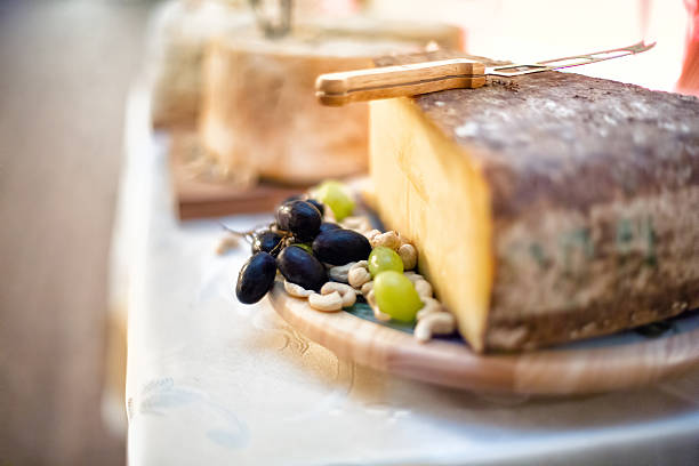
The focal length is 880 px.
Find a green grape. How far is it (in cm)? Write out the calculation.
Location: (396, 296)
Edge pixels: (379, 273), (414, 319)
Size in the image = √((414 − 379)² + (319 − 273)²) = 58 px
True size ≈ 2.8 cm
Distance = focal length × true size / size in the image = 880 × 2.8 / 58 = 42.5 cm
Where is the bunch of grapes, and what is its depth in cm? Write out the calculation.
Location: (302, 244)
Edge pixels: (235, 291), (353, 208)
Size in the image = √((353 − 235)² + (291 − 208)²) = 144 px
True size ≈ 7.9 cm
Distance = focal length × true size / size in the image = 880 × 7.9 / 144 = 48.3 cm
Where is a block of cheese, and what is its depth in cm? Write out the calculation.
Location: (287, 103)
Edge pixels: (202, 144), (456, 27)
Size in the image = √((456 − 202)² + (144 − 27)²) = 280 px
True size ≈ 23.0 cm
Distance = focal length × true size / size in the image = 880 × 23.0 / 280 = 72.3 cm
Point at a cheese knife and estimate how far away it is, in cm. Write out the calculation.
Location: (441, 75)
Edge pixels: (315, 91), (653, 43)
Size in the image = √((653 − 315)² + (91 − 43)²) = 341 px
True size ≈ 18.0 cm
Distance = focal length × true size / size in the image = 880 × 18.0 / 341 = 46.5 cm
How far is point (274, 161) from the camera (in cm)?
73.2
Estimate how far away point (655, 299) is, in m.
0.422
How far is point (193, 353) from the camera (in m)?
0.473
